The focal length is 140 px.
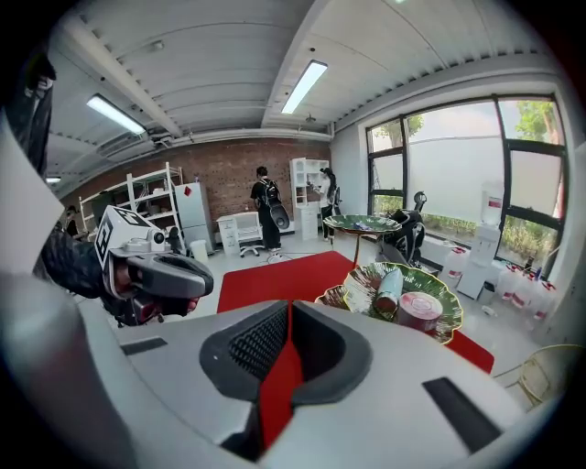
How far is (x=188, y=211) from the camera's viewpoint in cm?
234.5

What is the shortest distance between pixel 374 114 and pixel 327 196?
2023mm

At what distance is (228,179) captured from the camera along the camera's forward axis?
9.770ft

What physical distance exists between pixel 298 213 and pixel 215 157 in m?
2.403

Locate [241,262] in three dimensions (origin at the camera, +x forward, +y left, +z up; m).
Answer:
(2.385, 0.907, -0.541)

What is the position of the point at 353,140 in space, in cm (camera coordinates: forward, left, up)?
(271.6, -144.8, 213.8)

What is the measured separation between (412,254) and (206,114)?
12.258 feet

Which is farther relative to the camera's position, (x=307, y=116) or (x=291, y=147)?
(x=291, y=147)

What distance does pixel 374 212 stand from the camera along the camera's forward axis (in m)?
3.059

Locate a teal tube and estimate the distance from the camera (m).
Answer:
(388, 291), 0.175 m

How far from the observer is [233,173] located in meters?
2.985

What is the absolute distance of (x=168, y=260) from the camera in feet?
0.499

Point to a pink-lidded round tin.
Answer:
(420, 310)

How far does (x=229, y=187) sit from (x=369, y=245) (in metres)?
3.411

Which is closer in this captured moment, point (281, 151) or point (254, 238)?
point (254, 238)

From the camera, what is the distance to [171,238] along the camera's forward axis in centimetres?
227.7

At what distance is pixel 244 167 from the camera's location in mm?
3034

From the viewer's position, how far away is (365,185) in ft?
9.564

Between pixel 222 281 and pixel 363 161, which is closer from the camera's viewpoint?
pixel 222 281
